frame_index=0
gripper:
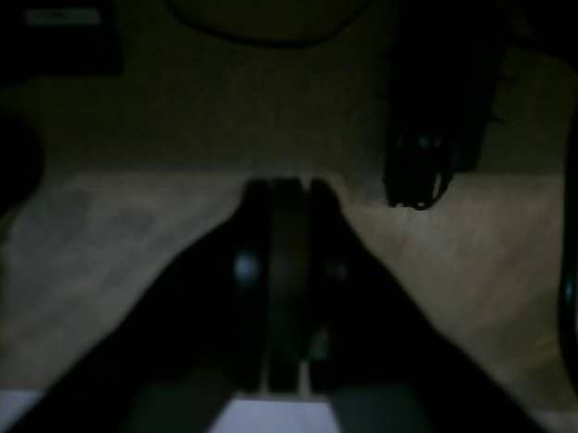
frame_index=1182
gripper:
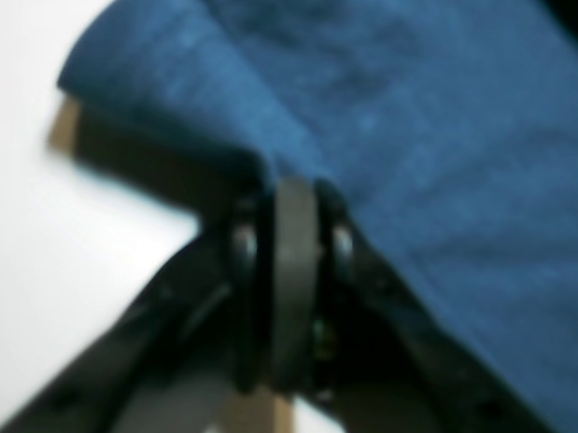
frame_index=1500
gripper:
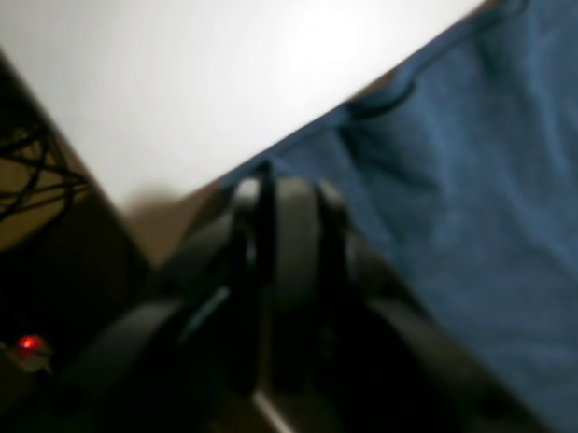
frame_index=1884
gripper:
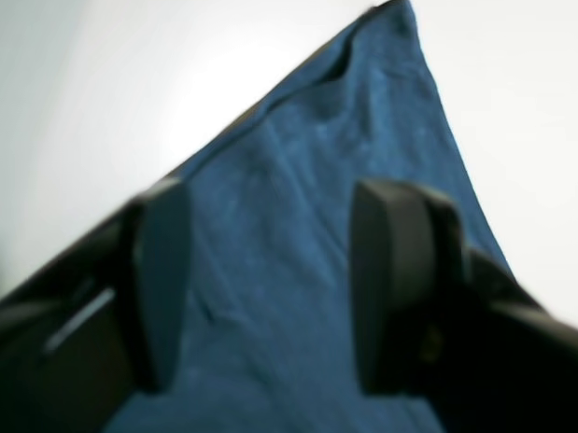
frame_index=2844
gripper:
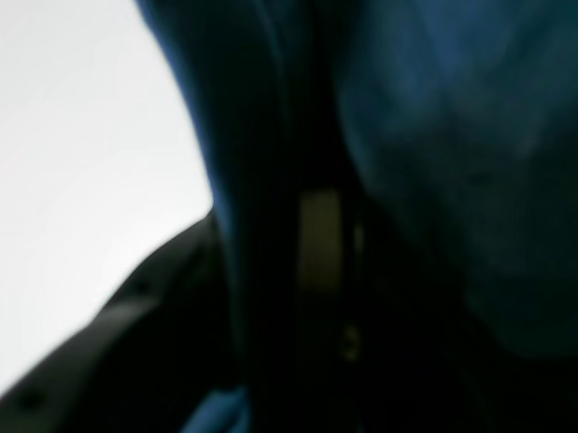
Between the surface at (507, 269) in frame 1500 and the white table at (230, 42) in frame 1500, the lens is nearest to the white table at (230, 42) in frame 1500.
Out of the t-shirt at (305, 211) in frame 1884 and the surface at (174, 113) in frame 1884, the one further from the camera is the t-shirt at (305, 211) in frame 1884.
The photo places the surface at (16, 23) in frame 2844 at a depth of 0.152 m.
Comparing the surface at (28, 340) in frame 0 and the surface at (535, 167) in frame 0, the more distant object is the surface at (28, 340) in frame 0.
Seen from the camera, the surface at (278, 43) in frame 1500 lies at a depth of 0.146 m.
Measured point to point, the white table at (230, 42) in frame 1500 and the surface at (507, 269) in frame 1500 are 0.139 m apart.
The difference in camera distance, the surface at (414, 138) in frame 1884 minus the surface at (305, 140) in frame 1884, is 0.044 m.
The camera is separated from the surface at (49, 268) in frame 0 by 0.866 m.
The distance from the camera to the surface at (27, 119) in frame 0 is 0.707 m.
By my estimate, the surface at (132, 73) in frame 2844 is 0.141 m from the camera.
